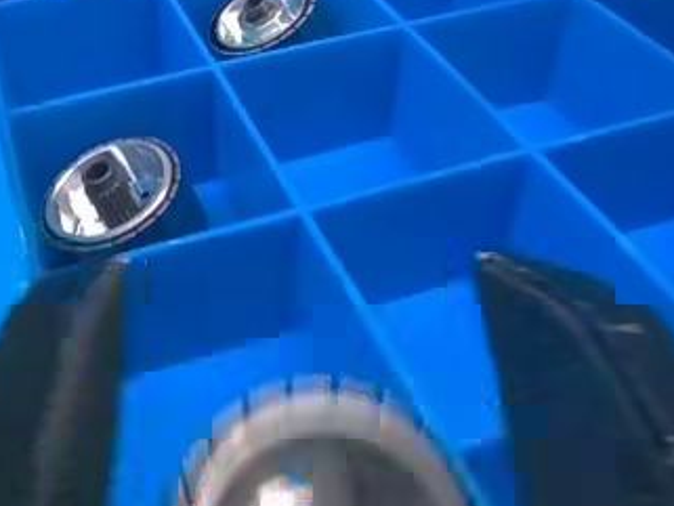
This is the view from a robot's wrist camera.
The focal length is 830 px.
Input: How do the spot at [292, 364] and the spot at [391, 374] compare, which is closer to the camera?
Output: the spot at [391, 374]
Input: What's the distance from my viewpoint to the spot at [656, 232]?
Output: 8.5 in
Input: How far off is the spot at [303, 49] from the spot at [391, 374]?
Output: 4.0 in
